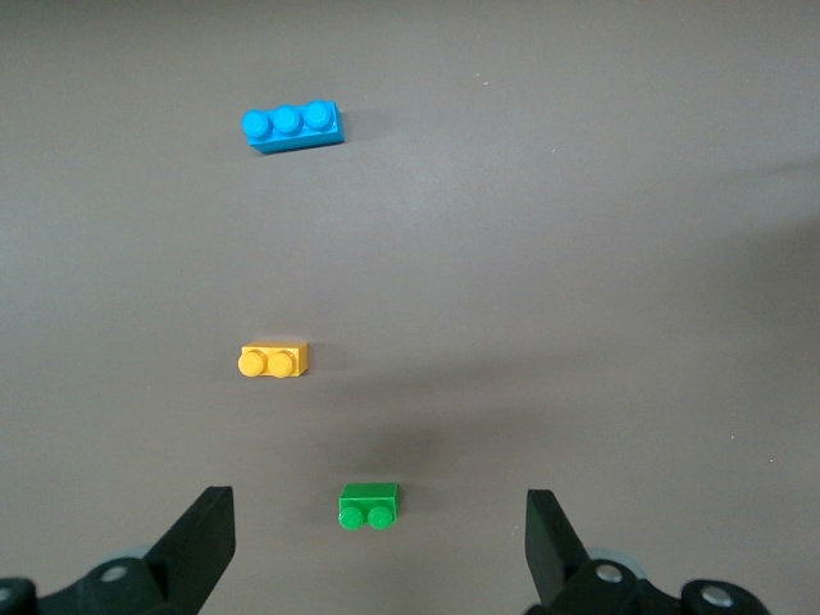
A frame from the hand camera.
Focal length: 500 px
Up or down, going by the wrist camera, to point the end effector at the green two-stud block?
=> Down.
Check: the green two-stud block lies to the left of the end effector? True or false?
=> True.
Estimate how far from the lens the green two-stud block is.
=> Looks like 54.4 cm.
